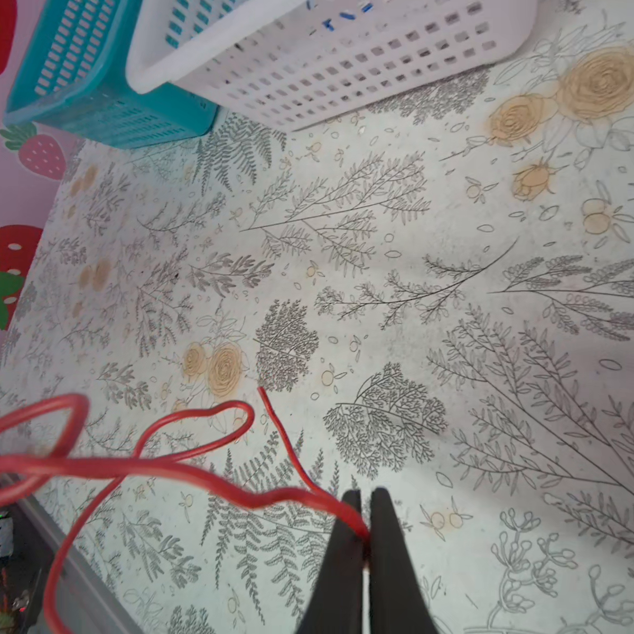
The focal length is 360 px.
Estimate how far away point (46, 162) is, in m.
0.597
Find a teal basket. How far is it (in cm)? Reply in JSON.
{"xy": [72, 93], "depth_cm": 27.6}
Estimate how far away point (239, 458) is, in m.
0.244
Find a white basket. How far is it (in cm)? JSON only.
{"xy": [290, 62], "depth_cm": 19.8}
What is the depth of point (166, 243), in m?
0.356
